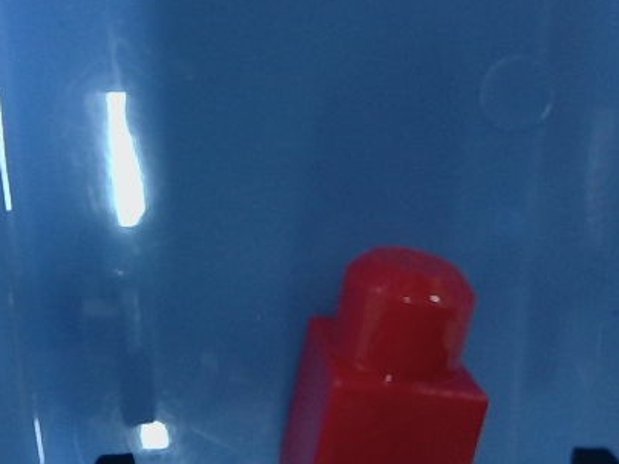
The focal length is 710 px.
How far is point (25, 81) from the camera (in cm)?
13.5
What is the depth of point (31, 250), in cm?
14.4
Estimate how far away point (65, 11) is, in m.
0.133
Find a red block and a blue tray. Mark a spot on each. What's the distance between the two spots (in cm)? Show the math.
Red block: at (382, 424), depth ≈ 13.4 cm
Blue tray: at (261, 26), depth ≈ 13.9 cm
Difference in the image plane ≈ 8.0 cm
Depth difference = 13.9 - 13.4 = 0.5 cm
Total distance = √(difference in the image plane² + depth difference²) = √(8.0² + 0.5²) = 8.0 cm
